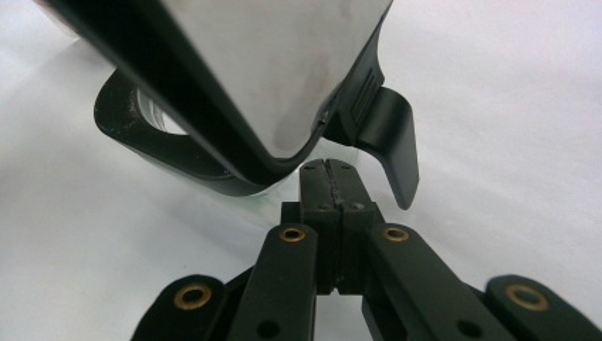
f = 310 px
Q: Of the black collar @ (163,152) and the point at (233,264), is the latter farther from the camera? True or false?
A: True.
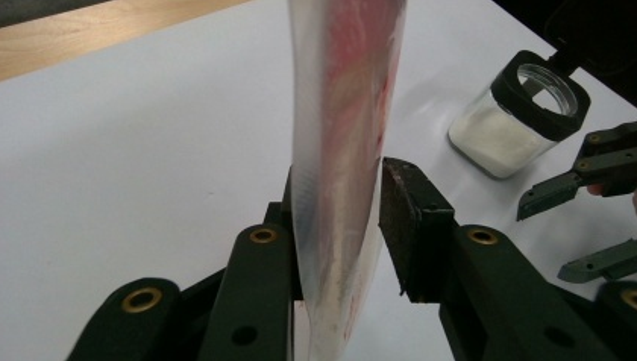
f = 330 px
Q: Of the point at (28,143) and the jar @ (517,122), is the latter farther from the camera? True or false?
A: True.
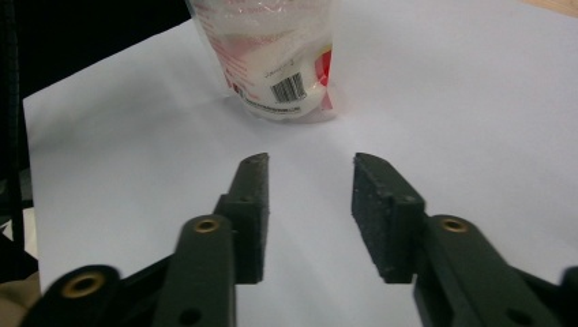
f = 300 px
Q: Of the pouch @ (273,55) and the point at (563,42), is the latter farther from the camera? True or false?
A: True.
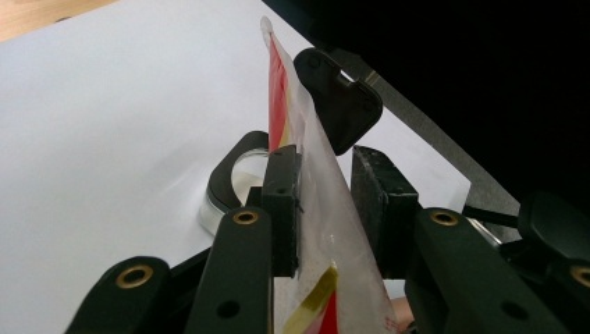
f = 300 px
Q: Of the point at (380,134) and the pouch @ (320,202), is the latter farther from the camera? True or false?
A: False.
